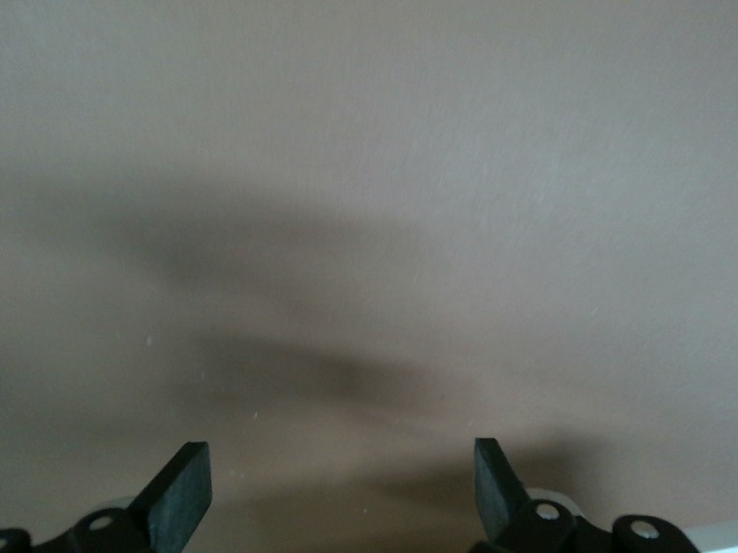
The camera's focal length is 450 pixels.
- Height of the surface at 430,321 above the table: 0 mm
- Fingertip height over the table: 59 mm
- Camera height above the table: 209 mm
